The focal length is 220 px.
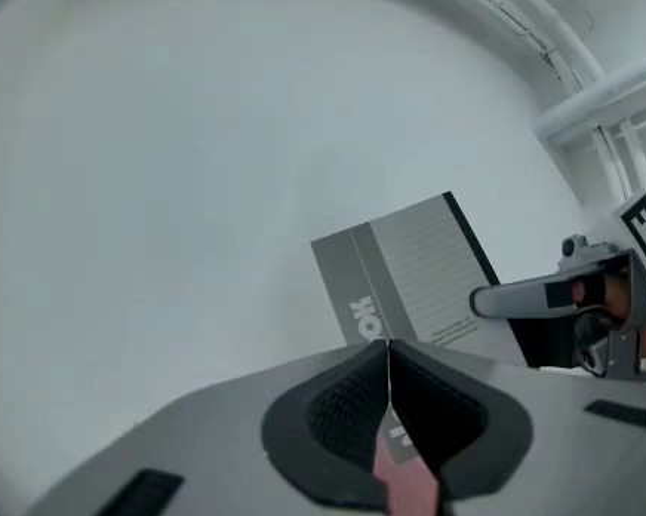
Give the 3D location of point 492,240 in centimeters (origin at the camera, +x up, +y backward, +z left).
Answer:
(4.8, -63.6, -58.9)

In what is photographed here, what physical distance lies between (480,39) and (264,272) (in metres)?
1.966

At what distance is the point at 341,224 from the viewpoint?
54.1cm

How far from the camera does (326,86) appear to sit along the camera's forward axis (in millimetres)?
598

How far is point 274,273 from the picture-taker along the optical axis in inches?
19.54

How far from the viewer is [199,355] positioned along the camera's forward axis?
0.441m

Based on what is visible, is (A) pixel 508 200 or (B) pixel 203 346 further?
(A) pixel 508 200

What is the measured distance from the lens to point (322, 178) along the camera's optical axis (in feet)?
1.808

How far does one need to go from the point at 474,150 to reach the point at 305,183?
2.285ft

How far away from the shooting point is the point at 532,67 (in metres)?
0.860

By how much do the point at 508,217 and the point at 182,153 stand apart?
1093 mm

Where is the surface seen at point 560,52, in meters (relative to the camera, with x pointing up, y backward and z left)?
(1.405, -0.565, -1.518)

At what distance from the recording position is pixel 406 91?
66.0 cm

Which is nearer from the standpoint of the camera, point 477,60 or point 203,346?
point 203,346

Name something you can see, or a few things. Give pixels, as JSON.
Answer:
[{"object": "notebook", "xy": [405, 272]}]

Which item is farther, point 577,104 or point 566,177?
point 566,177

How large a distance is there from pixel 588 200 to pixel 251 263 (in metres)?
1.997

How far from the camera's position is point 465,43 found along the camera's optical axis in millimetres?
813
